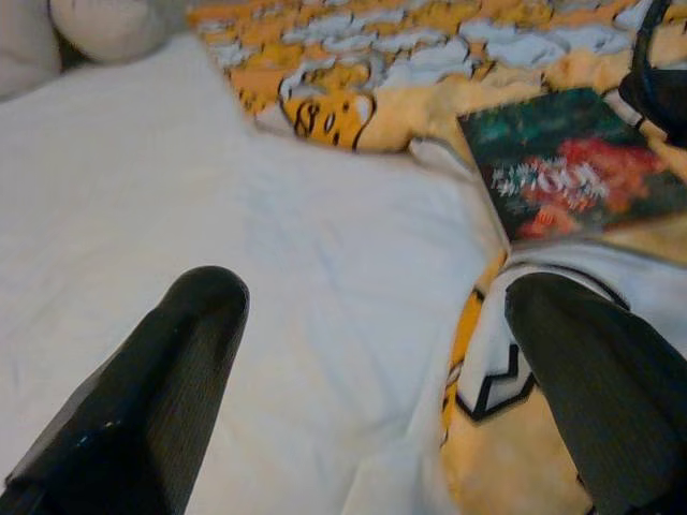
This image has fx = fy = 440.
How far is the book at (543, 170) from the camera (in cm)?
36.4
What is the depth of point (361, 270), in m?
0.36
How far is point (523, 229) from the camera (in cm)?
33.7
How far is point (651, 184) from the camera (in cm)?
33.6
